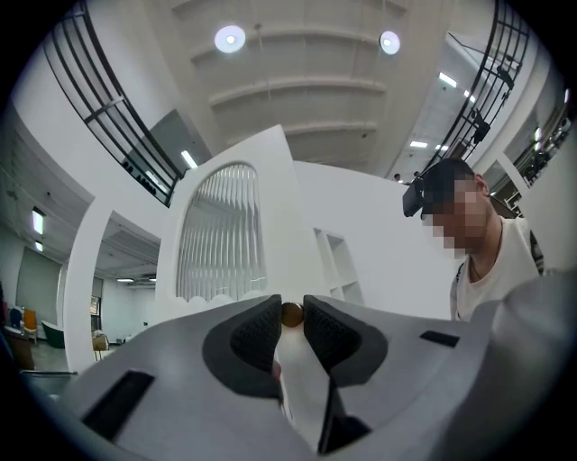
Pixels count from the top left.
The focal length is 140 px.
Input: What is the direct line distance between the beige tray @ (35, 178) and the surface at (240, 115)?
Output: I don't see a beige tray.
Input: How far off is the surface at (313, 114) from whoever took this picture?
Output: Around 2.82 m.
Input: Is the surface at (179, 142) less than 4 m away from where the picture was taken?
Output: Yes.
